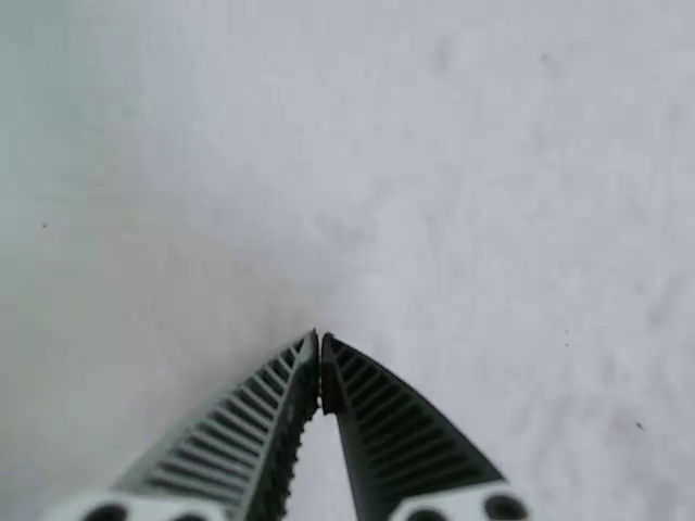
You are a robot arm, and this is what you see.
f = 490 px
From the viewpoint of this photo, the spot at pixel column 231, row 236 is 0.145 m away.
Looking through the camera, the spot at pixel column 670, row 306 is about 0.139 m away.
distance from the spot at pixel column 480, row 22 to the spot at pixel column 443, row 337 is roughly 0.091 m
